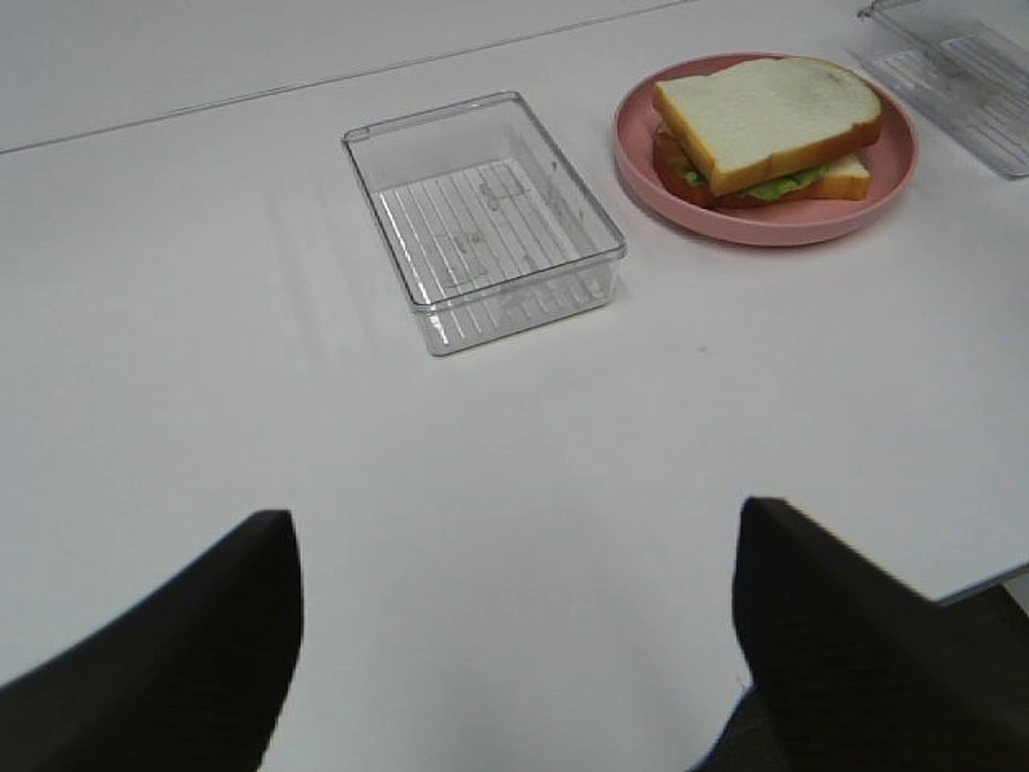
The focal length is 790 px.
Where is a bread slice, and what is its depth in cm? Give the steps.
Location: (756, 121)
Endpoints: (682, 141), (865, 84)
Size in pixels = sqrt((865 - 682)^2 + (141 - 84)^2) = 192 px
Real size: about 13.6 cm
Depth = focal length * real size / size in pixels = 790 * 13.6 / 192 = 56.0 cm
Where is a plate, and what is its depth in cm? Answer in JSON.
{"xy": [791, 224], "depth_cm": 50.3}
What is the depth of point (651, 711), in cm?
33.9
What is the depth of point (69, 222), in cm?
57.3
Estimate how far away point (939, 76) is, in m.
0.648
